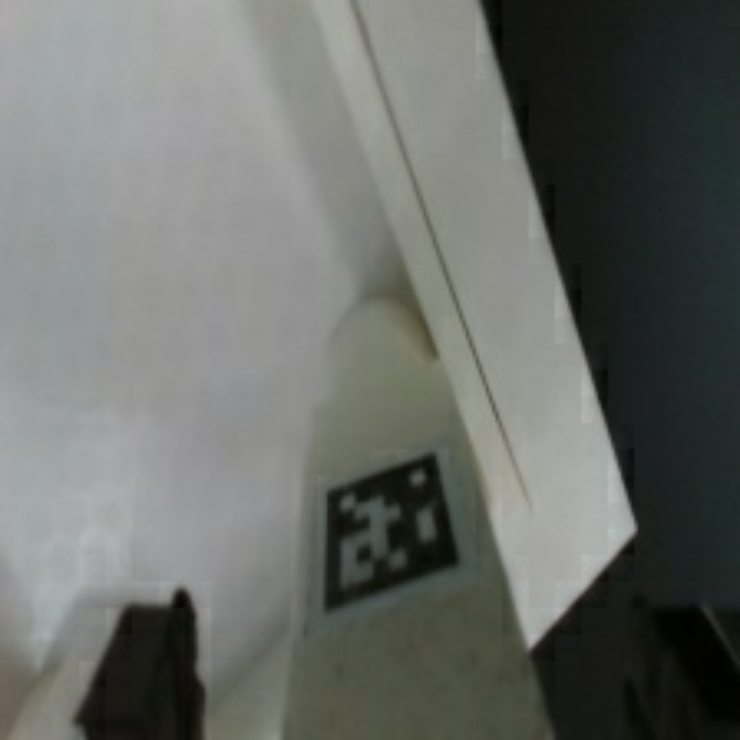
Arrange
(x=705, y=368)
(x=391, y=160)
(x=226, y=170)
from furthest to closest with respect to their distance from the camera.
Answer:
1. (x=705, y=368)
2. (x=226, y=170)
3. (x=391, y=160)

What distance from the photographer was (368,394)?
11.9 centimetres

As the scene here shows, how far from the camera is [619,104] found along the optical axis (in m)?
0.137

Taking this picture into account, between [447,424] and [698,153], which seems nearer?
[447,424]

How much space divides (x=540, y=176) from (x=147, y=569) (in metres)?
0.128

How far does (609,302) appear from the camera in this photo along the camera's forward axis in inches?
5.83

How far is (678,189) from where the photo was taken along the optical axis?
0.469ft

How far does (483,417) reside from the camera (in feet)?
0.402

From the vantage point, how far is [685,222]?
145 mm

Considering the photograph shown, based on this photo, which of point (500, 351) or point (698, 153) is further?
point (698, 153)

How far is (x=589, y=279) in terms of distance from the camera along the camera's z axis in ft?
0.481

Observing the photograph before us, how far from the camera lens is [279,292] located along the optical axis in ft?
0.457

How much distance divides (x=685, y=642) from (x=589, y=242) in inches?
3.18

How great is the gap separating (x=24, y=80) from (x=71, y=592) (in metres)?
0.082

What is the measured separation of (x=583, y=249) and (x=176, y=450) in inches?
4.62

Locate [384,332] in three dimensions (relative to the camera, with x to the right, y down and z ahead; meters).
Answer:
(0.002, -0.005, 0.129)

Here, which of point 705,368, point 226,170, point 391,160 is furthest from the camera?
point 705,368

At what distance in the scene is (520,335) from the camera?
0.390ft

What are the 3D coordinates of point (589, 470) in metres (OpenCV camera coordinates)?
(0.052, 0.015, 0.127)

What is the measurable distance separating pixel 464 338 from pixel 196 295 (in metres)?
0.071

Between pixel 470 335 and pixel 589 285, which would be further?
pixel 589 285

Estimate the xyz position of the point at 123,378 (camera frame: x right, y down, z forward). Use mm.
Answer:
(-68, 2, 142)

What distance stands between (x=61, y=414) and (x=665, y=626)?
145mm
